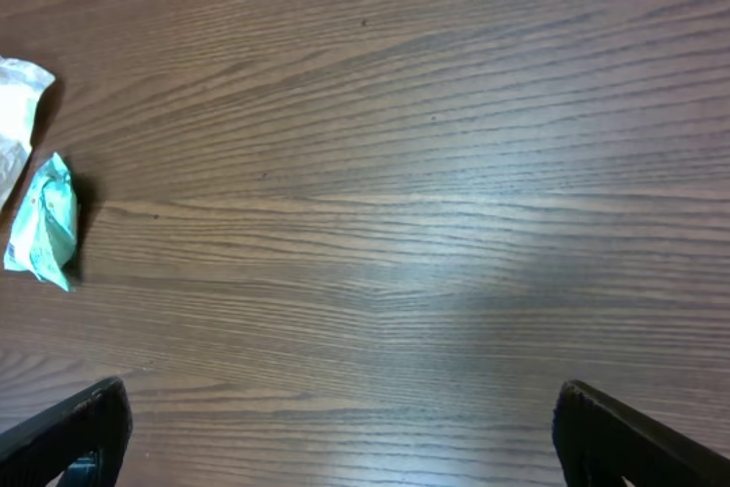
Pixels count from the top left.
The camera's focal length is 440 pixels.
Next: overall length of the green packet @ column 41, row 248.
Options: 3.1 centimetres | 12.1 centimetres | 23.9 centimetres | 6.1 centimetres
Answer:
12.1 centimetres
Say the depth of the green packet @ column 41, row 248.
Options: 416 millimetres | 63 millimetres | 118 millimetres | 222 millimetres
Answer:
416 millimetres
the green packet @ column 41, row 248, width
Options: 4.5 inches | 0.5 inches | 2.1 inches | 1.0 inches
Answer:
2.1 inches
